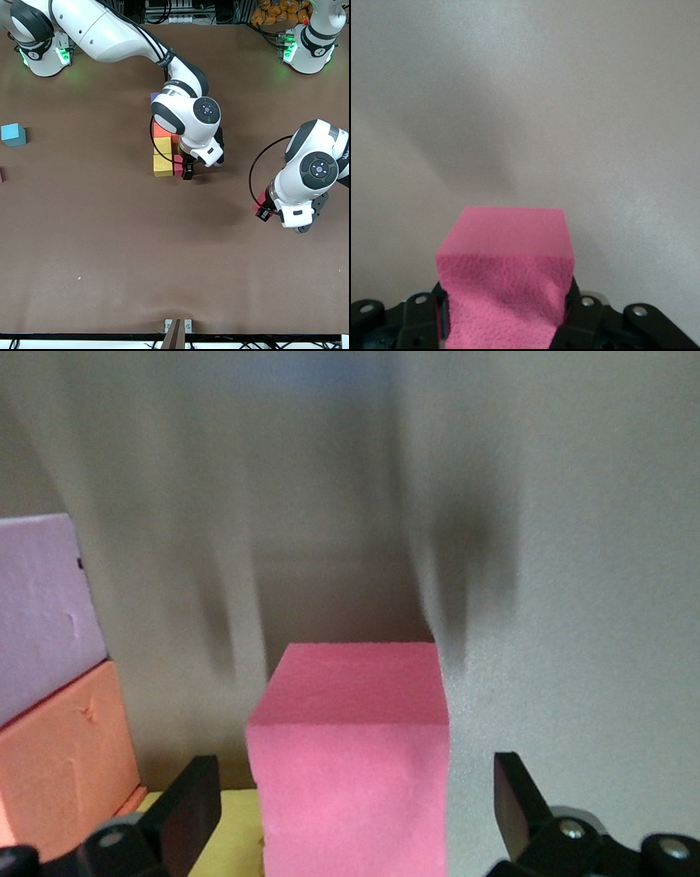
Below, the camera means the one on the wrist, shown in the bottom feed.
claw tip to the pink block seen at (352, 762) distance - 36 mm
